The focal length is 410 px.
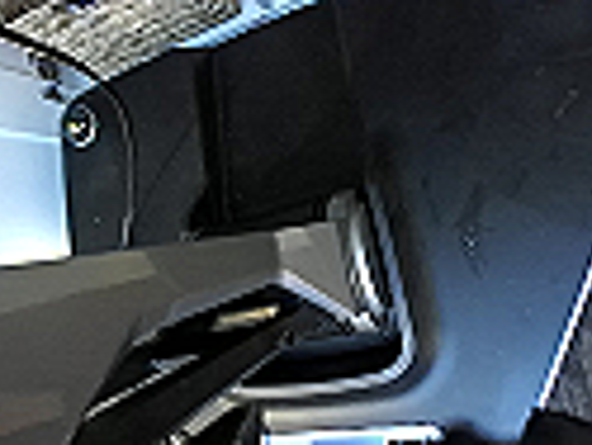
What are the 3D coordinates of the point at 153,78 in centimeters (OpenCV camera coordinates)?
(-18.0, -18.4, 54.2)

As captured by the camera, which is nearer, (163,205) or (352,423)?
(352,423)

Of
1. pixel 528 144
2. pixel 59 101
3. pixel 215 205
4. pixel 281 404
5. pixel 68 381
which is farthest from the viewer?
pixel 59 101

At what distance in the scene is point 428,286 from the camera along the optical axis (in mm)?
376

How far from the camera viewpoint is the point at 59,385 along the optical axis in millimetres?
119

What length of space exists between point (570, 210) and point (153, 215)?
447mm

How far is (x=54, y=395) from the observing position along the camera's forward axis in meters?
0.117

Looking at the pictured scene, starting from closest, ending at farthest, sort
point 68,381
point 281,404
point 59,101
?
point 68,381 → point 281,404 → point 59,101

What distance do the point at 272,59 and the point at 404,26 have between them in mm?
176

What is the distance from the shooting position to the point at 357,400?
38.8 centimetres

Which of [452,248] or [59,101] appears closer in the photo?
[452,248]

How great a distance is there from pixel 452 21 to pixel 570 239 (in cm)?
23.1

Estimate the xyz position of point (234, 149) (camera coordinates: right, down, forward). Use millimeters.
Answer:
(-75, -91, 517)

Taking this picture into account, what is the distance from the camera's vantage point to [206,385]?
180mm

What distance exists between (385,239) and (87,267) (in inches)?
10.63

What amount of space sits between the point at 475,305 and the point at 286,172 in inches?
9.78

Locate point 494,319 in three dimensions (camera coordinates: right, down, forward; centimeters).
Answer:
(17.6, 8.6, 35.2)

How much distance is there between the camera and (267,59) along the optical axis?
20.54 inches

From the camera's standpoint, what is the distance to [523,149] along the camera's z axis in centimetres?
35.5

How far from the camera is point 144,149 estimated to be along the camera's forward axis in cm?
53.7

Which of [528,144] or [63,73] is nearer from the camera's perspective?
[528,144]

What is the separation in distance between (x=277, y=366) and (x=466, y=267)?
22.8 centimetres

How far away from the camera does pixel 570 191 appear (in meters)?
0.336
